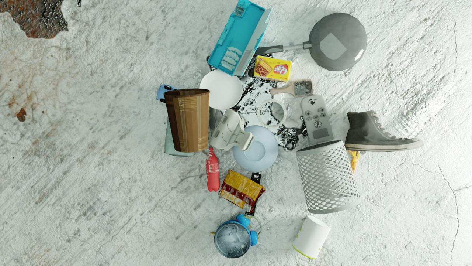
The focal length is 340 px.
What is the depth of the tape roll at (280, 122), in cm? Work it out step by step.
Edges: (256, 113), (286, 113)
Actual size across the line of sight ≈ 9.5 cm
Size in pixels = 286 − 256 = 30 px
Distance = focal length × actual size / size in pixels = 340 × 9.5 / 30 = 107.7 cm
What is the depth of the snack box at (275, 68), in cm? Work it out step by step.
Edges: (254, 65), (289, 72)
Actual size across the line of sight ≈ 10.9 cm
Size in pixels = √((289 − 254)² + (72 − 65)²) = 36 px
Distance = focal length × actual size / size in pixels = 340 × 10.9 / 36 = 102.9 cm
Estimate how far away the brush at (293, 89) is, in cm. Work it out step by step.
Edges: (269, 92), (312, 86)
Actual size across the line of sight ≈ 13.6 cm
Size in pixels = √((312 − 269)² + (92 − 86)²) = 43 px
Distance = focal length × actual size / size in pixels = 340 × 13.6 / 43 = 107.5 cm
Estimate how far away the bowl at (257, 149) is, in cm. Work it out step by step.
Edges: (256, 125), (256, 172)
Actual size across the line of sight ≈ 14.7 cm
Size in pixels = 172 − 125 = 47 px
Distance = focal length × actual size / size in pixels = 340 × 14.7 / 47 = 106.3 cm
